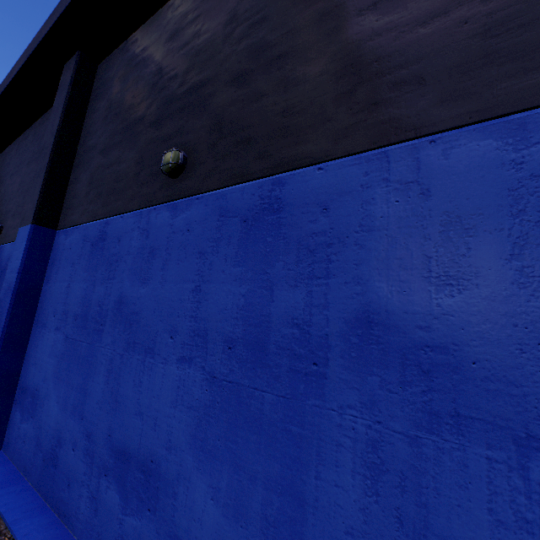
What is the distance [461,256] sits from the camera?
204 centimetres

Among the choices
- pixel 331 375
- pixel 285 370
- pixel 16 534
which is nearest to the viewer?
pixel 331 375

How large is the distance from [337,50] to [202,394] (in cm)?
428

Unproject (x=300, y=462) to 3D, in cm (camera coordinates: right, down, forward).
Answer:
(27, 170, 238)

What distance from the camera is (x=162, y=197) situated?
4473 mm

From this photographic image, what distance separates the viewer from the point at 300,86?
330cm

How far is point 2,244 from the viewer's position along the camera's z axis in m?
9.46

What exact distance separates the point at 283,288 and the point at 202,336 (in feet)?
4.13

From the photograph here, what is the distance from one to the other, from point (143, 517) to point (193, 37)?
7510mm

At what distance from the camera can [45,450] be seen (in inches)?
191

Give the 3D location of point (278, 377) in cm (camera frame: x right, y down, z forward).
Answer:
(9, 106, 266)

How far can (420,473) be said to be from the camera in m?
1.91

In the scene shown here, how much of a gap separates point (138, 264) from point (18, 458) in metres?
4.88

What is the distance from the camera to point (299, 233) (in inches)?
113

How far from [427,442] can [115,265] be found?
506 cm

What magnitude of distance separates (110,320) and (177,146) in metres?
3.14

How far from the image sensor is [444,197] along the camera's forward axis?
7.19ft

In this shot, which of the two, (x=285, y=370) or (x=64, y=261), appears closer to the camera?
(x=285, y=370)

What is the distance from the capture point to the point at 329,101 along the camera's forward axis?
3018 millimetres

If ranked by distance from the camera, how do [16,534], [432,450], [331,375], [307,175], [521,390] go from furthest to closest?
[16,534] > [307,175] > [331,375] > [432,450] > [521,390]

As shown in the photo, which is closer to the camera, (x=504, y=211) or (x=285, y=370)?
(x=504, y=211)

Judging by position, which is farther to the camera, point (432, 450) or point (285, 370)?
point (285, 370)

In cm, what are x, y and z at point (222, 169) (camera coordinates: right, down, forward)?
(-67, -141, 379)
